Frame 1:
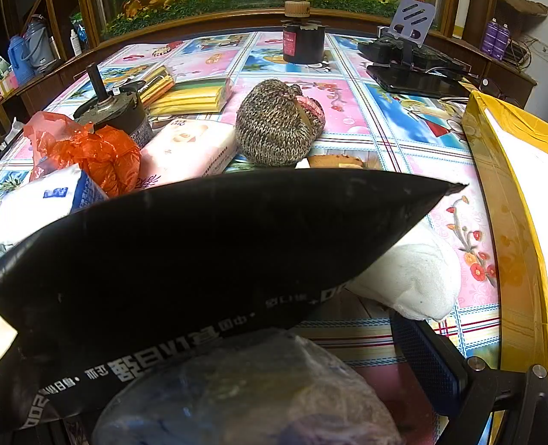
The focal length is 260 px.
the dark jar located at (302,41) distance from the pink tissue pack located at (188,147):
24.4 cm.
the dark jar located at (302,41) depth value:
27.8 cm.
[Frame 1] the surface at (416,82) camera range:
26.1 cm.
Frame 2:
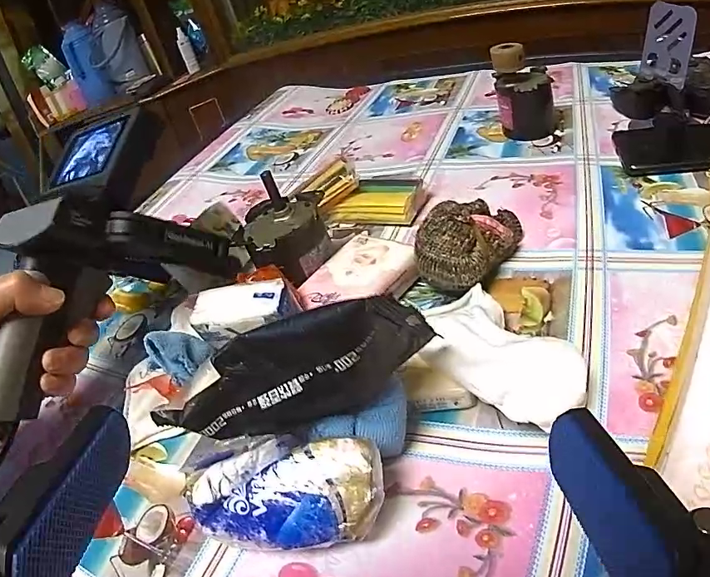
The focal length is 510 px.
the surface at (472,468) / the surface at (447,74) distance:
62.6 cm.
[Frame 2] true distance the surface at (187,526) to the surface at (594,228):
32.2 cm.
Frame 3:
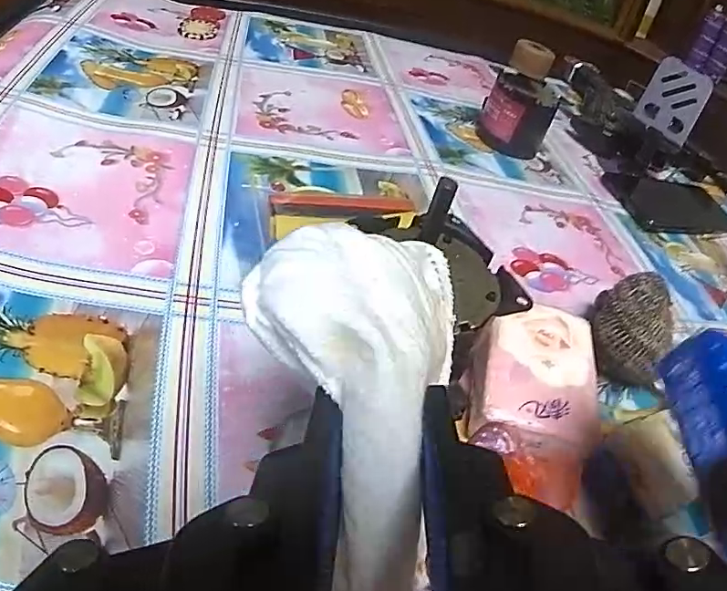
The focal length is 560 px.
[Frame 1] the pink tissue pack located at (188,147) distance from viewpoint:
14.6 cm.
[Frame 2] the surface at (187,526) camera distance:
23.7 cm.
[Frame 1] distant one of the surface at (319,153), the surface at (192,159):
The surface at (319,153).
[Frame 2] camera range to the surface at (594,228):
33.5 cm.
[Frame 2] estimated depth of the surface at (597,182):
37.7 cm.
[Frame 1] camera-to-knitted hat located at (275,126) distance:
13.6 cm.
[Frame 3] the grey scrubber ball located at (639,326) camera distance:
24.9 cm.
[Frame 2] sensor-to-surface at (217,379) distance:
21.6 cm.
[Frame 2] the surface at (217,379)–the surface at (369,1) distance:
141.0 cm.
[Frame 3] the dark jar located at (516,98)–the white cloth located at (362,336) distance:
36.6 cm.
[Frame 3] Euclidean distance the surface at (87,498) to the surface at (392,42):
57.1 cm.
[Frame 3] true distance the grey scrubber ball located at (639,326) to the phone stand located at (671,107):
31.4 cm.
